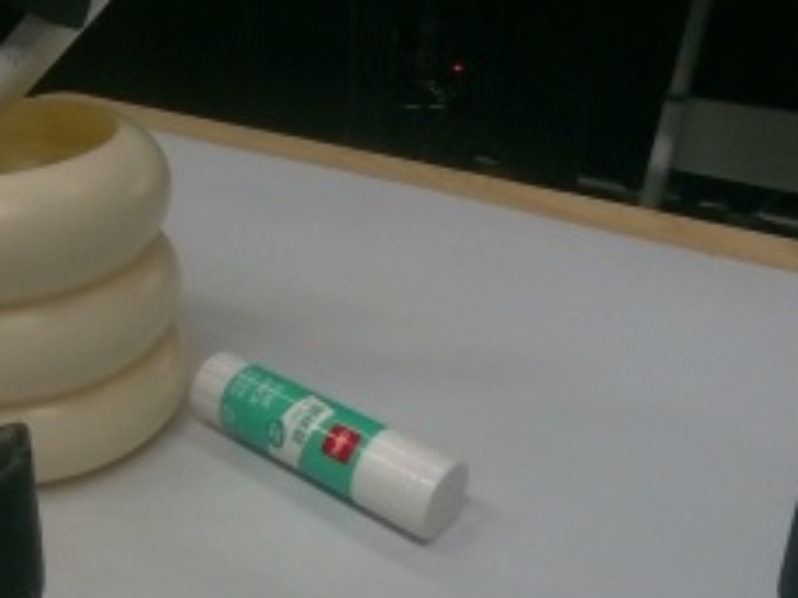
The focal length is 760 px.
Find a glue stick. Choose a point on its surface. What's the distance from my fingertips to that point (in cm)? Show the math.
Where the fingertips would meet: pixel (391, 456), depth ≈ 11.2 cm
Glue stick: pixel (390, 473), depth ≈ 21.9 cm
Ahead = object depth − fingertip depth = 21.9 − 11.2 = 10.7 cm
Right of the fingertips ≈ 0.8 cm
Down from the fingertips ≈ 1.1 cm
Distance = √(ahead² + right² + down²) = √(10.7² + 0.8² + 1.1²) = 10.8 cm
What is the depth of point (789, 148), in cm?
148.6
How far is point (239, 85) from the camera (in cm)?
161.6
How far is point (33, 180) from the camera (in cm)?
19.5
